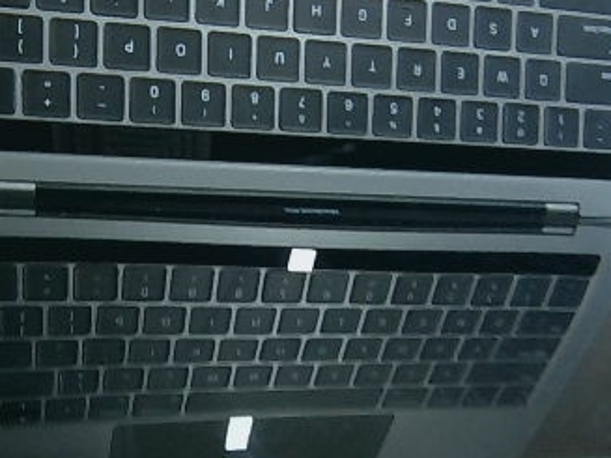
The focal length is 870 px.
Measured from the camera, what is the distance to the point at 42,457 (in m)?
0.130

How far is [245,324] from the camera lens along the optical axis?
0.688ft

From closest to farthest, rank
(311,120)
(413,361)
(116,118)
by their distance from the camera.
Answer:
(413,361), (116,118), (311,120)

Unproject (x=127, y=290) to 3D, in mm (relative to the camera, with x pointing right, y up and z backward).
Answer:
(-46, -16, -224)

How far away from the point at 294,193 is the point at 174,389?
180 mm

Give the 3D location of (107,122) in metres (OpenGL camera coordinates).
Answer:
(-0.072, 0.039, -0.316)

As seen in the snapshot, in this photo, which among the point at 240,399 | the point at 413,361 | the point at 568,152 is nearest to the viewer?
the point at 240,399

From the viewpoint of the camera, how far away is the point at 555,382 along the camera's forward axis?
0.619 ft

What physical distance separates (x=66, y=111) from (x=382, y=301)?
0.141m

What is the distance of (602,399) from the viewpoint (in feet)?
0.591

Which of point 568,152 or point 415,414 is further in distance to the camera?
point 568,152

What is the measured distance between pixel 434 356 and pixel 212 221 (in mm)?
137

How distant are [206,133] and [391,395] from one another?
0.178 m

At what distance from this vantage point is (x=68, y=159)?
1.018 feet

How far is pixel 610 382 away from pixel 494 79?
0.199m

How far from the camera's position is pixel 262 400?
0.538 feet

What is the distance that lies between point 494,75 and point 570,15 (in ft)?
0.143

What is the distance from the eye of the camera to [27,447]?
0.133 metres

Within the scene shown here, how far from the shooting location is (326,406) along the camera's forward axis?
0.535ft

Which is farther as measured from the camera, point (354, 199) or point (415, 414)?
point (354, 199)

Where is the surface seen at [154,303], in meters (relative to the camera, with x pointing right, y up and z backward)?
(-0.038, -0.019, -0.217)

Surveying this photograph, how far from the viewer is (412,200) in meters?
0.354

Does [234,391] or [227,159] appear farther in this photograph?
[227,159]
